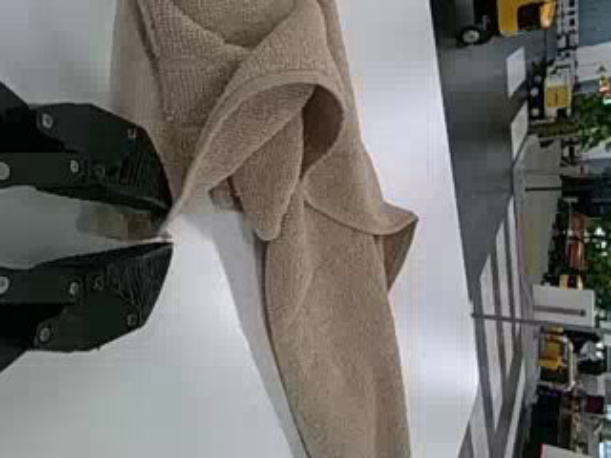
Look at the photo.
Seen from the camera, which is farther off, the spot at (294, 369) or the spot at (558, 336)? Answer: The spot at (558, 336).
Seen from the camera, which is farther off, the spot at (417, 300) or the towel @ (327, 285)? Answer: The spot at (417, 300).
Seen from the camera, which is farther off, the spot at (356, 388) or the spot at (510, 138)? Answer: The spot at (510, 138).
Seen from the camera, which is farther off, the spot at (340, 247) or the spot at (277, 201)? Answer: The spot at (340, 247).
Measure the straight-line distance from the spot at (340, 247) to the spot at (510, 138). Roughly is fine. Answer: Roughly 258 in.
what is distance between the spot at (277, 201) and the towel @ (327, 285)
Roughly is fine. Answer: Roughly 4 in.
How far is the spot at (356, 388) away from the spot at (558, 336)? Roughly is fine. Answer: Roughly 362 in.
